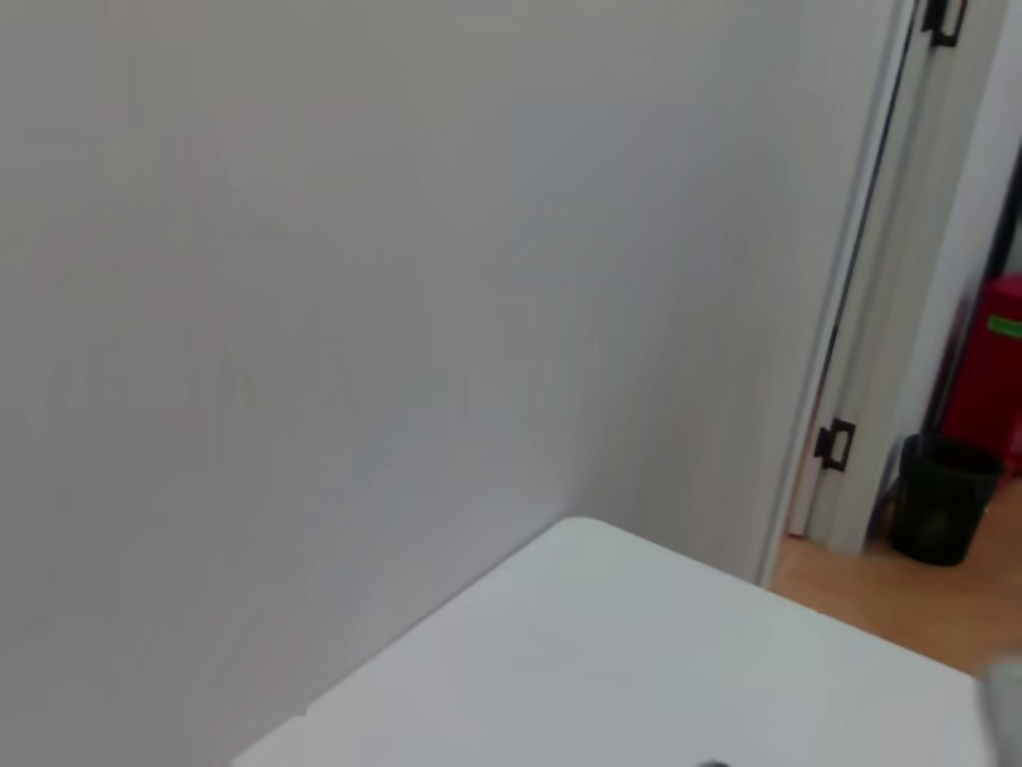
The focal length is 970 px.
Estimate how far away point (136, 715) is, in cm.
45.9
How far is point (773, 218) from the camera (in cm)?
102.2
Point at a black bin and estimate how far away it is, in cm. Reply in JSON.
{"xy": [949, 480], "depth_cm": 220.5}
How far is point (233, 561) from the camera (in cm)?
48.1
